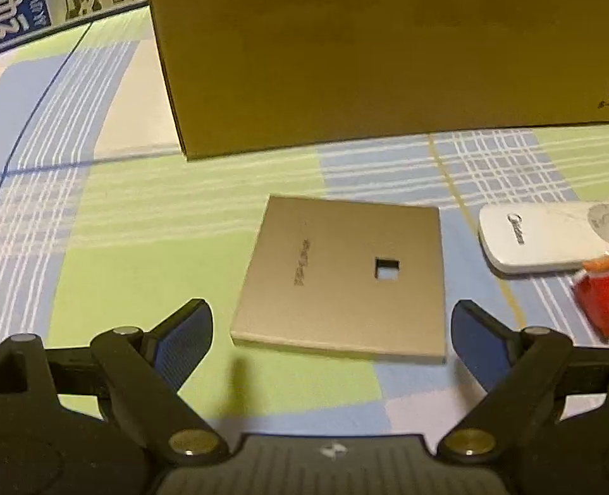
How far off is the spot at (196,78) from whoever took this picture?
9.1in.
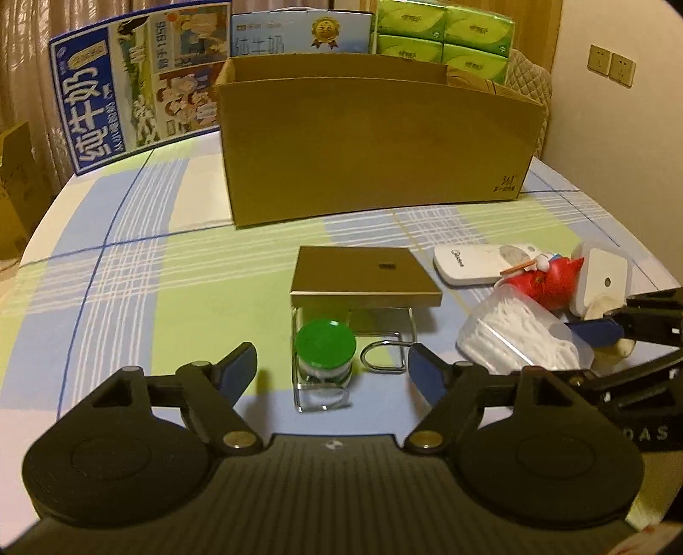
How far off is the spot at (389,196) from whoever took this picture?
11.6in.
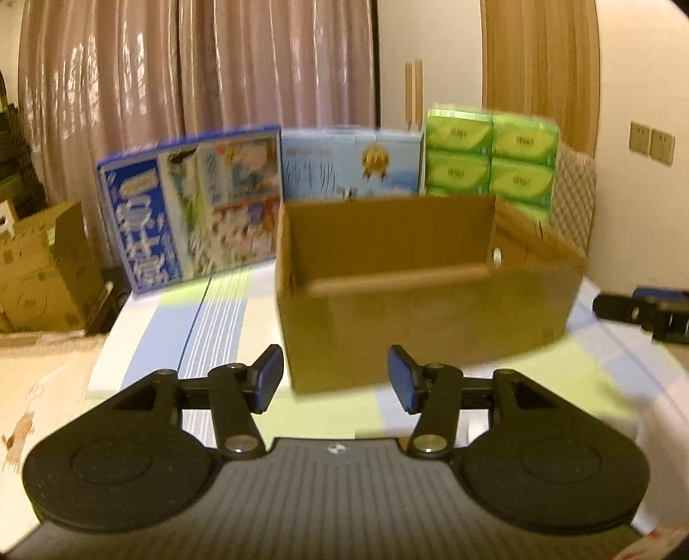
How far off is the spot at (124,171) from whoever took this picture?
13.9in.
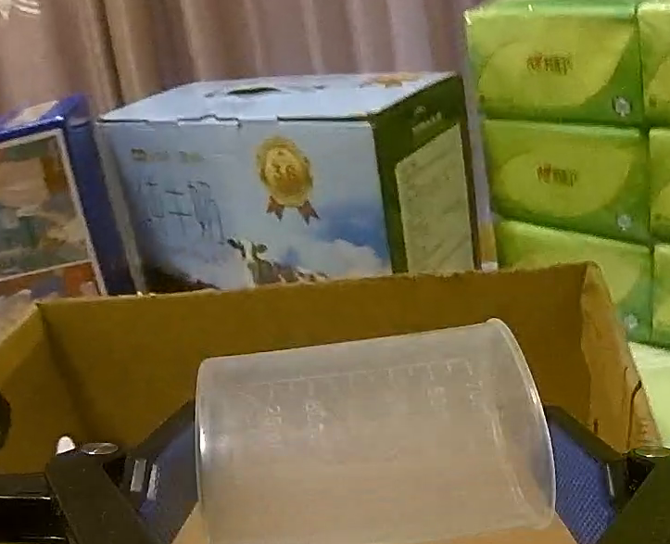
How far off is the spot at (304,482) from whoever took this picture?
4.7in.
